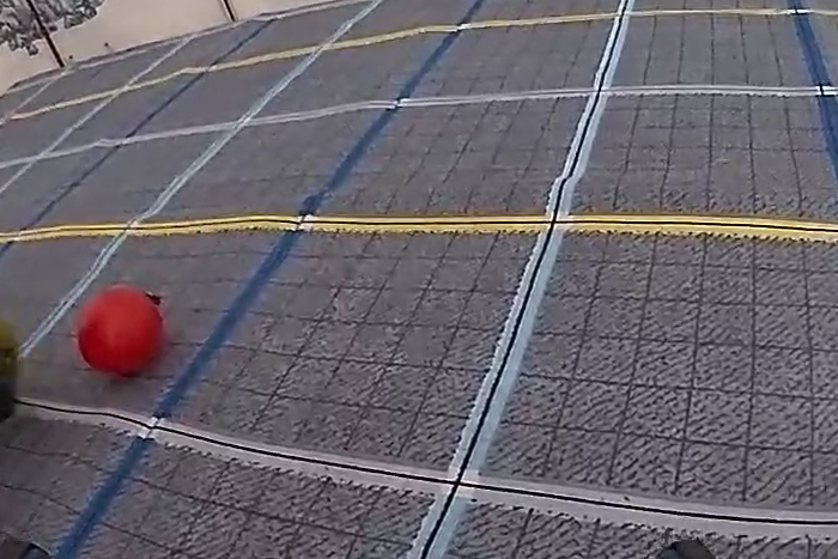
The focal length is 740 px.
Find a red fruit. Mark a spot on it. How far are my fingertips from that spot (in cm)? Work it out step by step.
Where the fingertips would meet: at (359, 541), depth ≈ 12.9 cm
Red fruit: at (120, 327), depth ≈ 24.6 cm
Forward = object depth − fingertip depth = 24.6 − 12.9 = 11.7 cm
Right of the fingertips ≈ -8.1 cm
Down from the fingertips ≈ -4.0 cm
Total distance = √(forward² + right² + down²) = √(11.7² + (-8.1)² + (-4.0)²) = 14.8 cm
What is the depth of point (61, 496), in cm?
21.9
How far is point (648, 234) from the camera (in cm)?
22.5
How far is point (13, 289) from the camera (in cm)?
35.2
